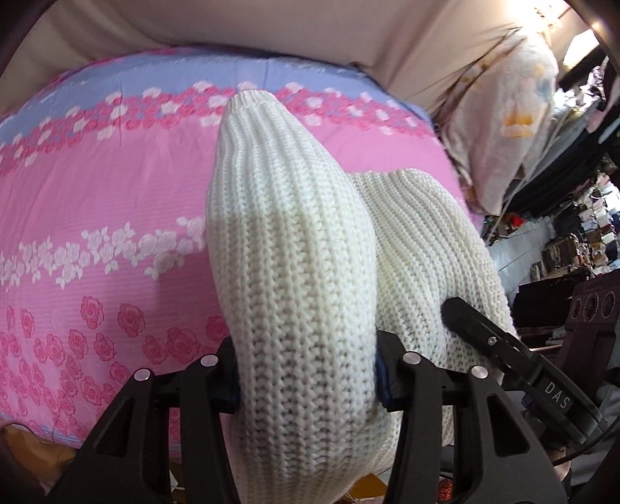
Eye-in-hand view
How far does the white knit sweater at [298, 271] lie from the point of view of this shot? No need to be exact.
Roughly 87 mm
